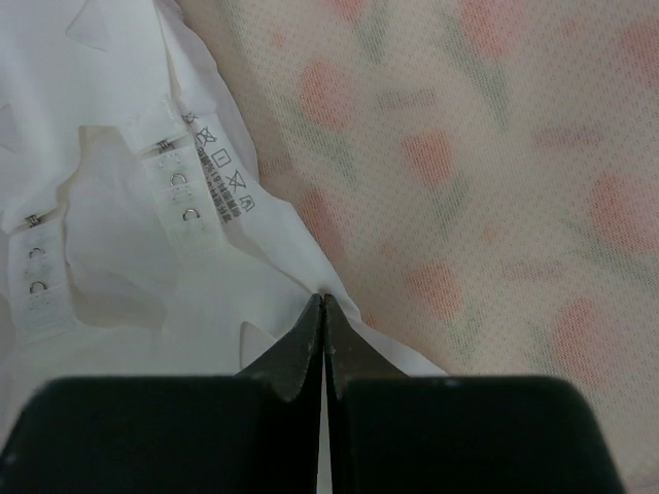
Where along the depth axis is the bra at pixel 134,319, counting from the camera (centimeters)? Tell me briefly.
Measured from the camera, the bra at pixel 134,319 is 16.2 centimeters away.
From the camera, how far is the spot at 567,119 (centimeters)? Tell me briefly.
The spot at 567,119 appears at a camera distance of 13.8 centimeters.
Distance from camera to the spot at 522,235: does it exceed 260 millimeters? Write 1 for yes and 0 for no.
0
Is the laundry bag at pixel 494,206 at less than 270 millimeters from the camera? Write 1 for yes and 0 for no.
1
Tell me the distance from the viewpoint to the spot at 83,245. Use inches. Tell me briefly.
The camera sees the spot at 83,245 at a depth of 6.3 inches.
